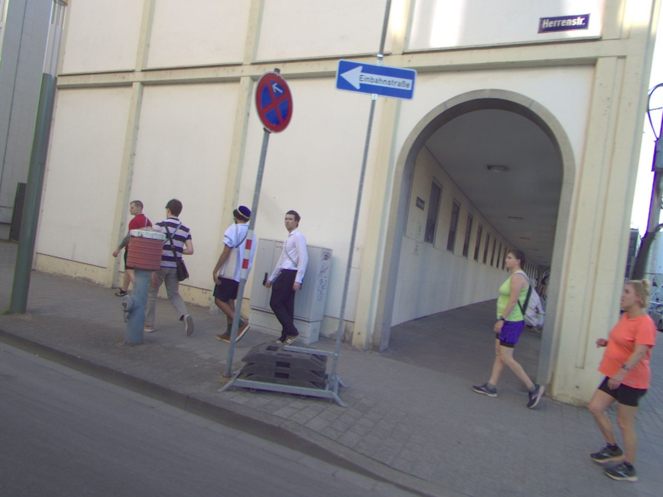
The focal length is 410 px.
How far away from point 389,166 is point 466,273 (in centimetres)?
1048

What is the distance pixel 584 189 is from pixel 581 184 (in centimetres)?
8

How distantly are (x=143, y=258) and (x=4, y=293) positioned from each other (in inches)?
163

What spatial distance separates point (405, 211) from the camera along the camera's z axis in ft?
20.5

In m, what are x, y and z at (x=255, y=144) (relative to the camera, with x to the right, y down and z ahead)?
(-1.32, -1.75, 7.34)

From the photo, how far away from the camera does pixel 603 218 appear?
4.77 m

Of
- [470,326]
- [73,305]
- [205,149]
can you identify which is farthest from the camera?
[470,326]

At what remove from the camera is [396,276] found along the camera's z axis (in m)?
6.28

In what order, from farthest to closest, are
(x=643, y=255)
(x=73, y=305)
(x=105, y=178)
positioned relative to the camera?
(x=105, y=178)
(x=73, y=305)
(x=643, y=255)

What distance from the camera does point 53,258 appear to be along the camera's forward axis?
9645 millimetres

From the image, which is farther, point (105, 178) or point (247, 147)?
point (105, 178)

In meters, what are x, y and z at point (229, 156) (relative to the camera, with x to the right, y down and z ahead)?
(-1.82, -1.58, 7.54)

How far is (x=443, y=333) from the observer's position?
834 cm

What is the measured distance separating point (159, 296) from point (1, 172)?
1370 centimetres

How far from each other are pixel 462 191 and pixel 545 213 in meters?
3.94

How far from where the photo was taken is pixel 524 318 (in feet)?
14.9

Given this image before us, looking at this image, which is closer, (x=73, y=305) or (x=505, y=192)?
(x=73, y=305)

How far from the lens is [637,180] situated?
4688mm

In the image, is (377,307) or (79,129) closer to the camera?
(377,307)

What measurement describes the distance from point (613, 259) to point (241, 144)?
233 inches

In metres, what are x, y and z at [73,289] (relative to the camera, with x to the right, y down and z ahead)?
(-4.97, 0.77, 8.26)

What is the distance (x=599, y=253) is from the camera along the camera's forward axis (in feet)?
15.6

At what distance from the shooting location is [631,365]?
3.19 m
